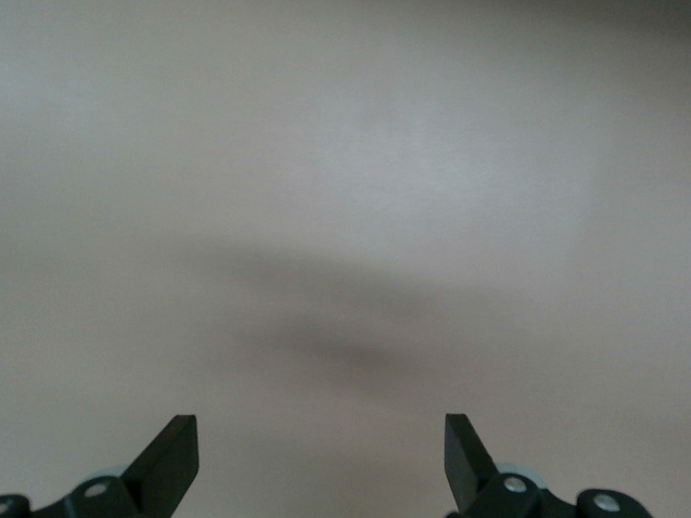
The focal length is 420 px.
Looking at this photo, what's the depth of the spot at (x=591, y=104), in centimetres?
Approximately 40.0 cm
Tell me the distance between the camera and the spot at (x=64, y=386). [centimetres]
Approximately 48.7 cm
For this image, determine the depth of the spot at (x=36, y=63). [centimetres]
Approximately 44.4 cm
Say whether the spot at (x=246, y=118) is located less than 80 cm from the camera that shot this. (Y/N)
Y
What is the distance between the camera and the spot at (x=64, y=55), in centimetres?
Approximately 44.1 cm
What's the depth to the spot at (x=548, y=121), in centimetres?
Approximately 40.6 cm
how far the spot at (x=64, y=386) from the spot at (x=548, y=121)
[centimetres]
Approximately 60.2 cm
